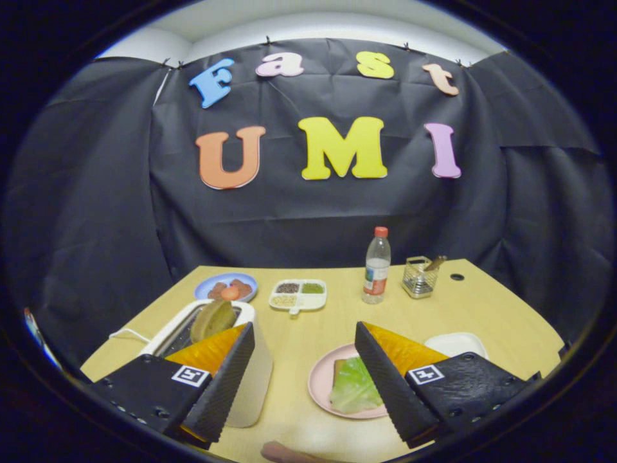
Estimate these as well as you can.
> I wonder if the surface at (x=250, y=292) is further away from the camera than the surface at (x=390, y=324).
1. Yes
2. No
1. Yes
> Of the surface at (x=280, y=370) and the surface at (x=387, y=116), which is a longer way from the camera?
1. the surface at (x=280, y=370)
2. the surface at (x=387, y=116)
2. the surface at (x=387, y=116)
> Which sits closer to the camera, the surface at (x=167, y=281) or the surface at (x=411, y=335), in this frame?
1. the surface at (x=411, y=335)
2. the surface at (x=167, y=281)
1. the surface at (x=411, y=335)
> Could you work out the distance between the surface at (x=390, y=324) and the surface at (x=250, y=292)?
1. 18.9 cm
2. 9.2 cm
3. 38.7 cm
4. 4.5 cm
3. 38.7 cm
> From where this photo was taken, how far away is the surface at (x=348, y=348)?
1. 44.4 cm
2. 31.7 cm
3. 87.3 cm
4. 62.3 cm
2. 31.7 cm
